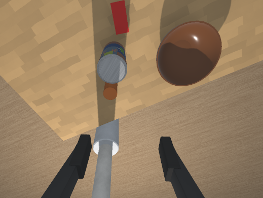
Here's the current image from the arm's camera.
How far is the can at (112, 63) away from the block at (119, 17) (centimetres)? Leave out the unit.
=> 13.6
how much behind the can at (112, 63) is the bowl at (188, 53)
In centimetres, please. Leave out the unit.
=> 13.4
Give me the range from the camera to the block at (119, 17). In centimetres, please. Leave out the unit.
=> 32.5
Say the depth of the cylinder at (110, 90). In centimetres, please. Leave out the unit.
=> 36.1
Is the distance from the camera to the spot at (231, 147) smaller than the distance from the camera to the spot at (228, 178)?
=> Yes.
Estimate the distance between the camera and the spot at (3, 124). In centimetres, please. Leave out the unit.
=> 122.8
